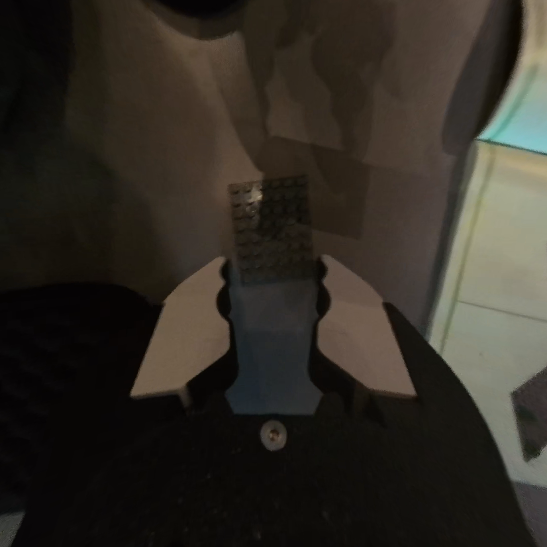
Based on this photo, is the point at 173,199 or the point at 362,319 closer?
the point at 362,319

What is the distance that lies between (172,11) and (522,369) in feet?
1.04

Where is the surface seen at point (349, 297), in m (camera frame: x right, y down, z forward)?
(0.032, 0.010, 0.095)

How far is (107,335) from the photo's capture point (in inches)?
5.06

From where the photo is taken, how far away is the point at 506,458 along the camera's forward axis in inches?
5.59

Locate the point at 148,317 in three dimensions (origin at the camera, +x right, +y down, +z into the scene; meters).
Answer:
(-0.046, 0.016, 0.085)

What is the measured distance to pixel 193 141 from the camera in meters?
0.15

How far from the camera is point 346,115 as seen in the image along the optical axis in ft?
0.48

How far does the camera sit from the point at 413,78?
0.15 m

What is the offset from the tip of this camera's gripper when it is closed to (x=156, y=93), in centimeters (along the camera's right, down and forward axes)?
(-7.5, -10.7, 0.3)

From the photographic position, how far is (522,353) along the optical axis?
0.467 ft

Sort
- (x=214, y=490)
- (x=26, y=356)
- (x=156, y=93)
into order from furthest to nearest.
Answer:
(x=156, y=93) > (x=26, y=356) > (x=214, y=490)

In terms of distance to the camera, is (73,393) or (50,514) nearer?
(50,514)

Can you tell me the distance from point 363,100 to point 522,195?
114 millimetres

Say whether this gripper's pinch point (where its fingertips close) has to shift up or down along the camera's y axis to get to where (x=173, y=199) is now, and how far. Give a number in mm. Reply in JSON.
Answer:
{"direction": "up", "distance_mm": 39}

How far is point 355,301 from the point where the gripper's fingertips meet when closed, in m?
0.06

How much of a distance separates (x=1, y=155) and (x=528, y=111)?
0.32m

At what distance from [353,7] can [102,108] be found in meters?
0.17

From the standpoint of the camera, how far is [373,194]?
146mm

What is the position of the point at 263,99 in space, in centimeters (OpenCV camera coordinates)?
(-0.6, -11.1, 14.7)

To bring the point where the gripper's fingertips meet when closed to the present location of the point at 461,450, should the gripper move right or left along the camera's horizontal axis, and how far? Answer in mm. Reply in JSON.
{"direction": "right", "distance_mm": 41}

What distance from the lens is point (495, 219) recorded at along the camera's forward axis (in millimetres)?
142

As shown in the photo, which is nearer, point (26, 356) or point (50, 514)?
point (50, 514)

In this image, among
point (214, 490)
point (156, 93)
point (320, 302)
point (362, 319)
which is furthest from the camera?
point (156, 93)

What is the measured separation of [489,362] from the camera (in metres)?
0.14

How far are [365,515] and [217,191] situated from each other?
15.2 cm

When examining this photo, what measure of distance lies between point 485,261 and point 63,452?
0.672 feet
